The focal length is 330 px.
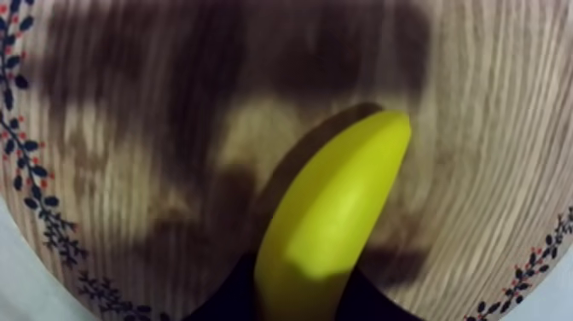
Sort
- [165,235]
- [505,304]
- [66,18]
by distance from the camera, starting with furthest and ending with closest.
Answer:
[505,304], [165,235], [66,18]

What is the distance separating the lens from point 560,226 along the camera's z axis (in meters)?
0.141

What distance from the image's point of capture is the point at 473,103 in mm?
116

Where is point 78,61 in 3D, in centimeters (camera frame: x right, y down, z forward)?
(-7.7, -3.8, 10.1)

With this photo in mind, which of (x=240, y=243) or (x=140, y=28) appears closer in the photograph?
(x=140, y=28)

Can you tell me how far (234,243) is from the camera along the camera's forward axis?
5.20 inches

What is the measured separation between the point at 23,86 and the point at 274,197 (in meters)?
0.115

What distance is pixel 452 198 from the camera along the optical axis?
0.131m

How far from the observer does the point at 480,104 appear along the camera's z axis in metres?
0.117

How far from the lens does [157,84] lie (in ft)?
0.353

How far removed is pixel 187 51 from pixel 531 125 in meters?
0.149

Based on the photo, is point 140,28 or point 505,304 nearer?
point 140,28

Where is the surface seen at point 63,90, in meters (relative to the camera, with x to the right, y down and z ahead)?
(-0.085, -0.028, 0.103)

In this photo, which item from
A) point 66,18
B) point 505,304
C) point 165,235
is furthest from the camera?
point 505,304

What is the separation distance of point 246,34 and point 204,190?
2.34 inches

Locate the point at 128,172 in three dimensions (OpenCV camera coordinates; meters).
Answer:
(-0.061, 0.004, 0.117)

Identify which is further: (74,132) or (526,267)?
(526,267)

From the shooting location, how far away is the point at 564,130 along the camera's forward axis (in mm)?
121

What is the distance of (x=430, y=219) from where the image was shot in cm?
13.4

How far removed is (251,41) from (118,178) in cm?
7.3

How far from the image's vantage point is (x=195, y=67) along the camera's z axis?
0.107 metres

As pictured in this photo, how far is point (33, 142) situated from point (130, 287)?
79mm

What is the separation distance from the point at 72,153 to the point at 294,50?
3.72 inches
